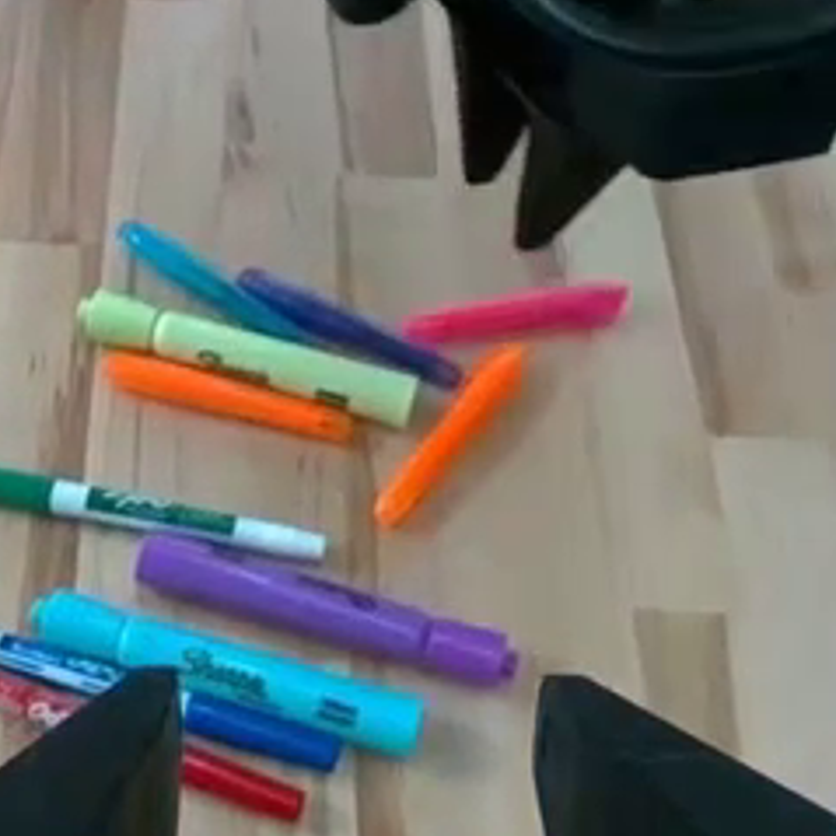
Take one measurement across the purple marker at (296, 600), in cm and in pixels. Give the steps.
Actual span ≈ 12.0 cm
Edge pixels: (140, 554), (515, 666)
Span in the image = √((515 − 140)² + (666 − 554)²) = 391 px
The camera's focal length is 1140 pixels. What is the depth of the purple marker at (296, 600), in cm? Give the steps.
Depth = focal length × actual span / span in the image = 1140 × 12.0 / 391 = 35.0 cm
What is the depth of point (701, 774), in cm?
8.3
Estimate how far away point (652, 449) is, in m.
0.404
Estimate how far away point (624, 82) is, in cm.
25.4
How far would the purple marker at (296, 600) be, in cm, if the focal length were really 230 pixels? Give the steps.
Depth = focal length × actual span / span in the image = 230 × 12.0 / 391 = 7.1 cm
